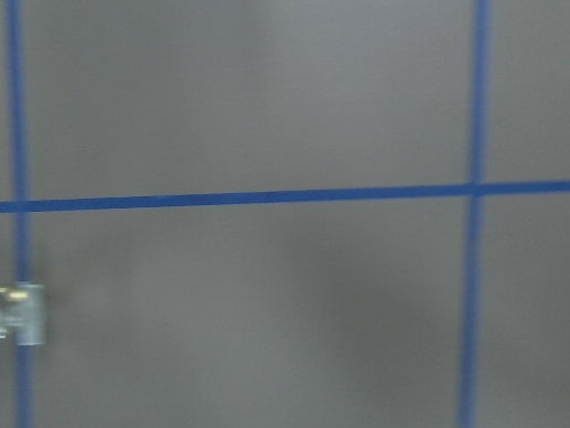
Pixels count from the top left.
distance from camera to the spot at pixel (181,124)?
43.1 centimeters
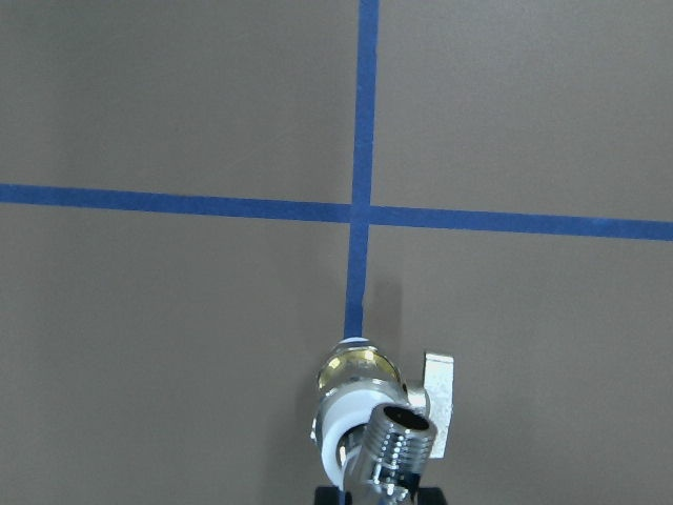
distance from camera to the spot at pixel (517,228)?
25.8 centimeters
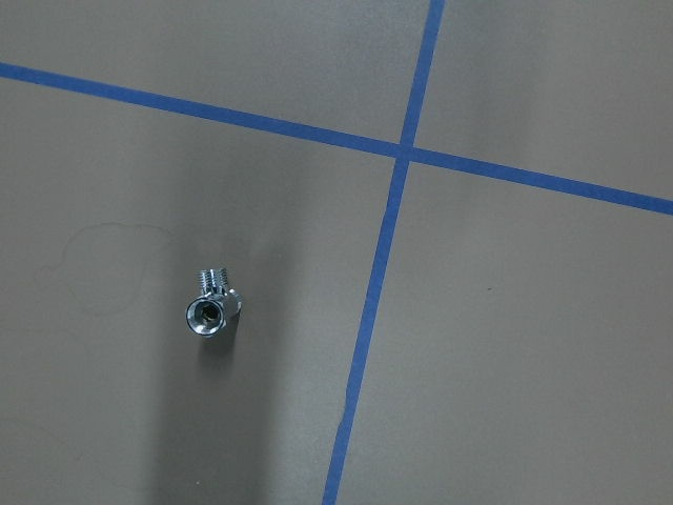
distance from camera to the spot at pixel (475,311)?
35.5 centimeters
